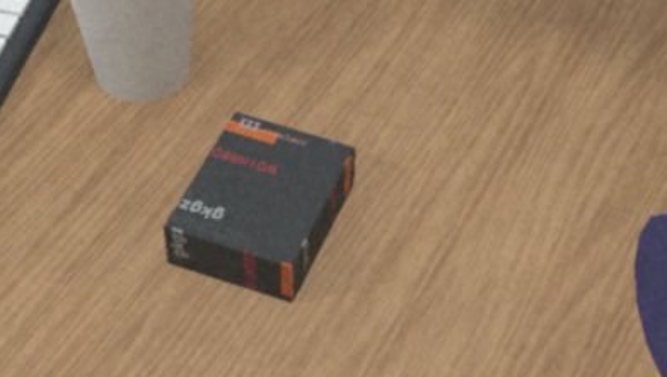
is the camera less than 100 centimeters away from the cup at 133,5 yes
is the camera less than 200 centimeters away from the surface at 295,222 yes
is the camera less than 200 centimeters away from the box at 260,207 yes
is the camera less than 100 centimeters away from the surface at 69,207 yes
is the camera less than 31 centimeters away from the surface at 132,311 no
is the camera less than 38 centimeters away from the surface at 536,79 no
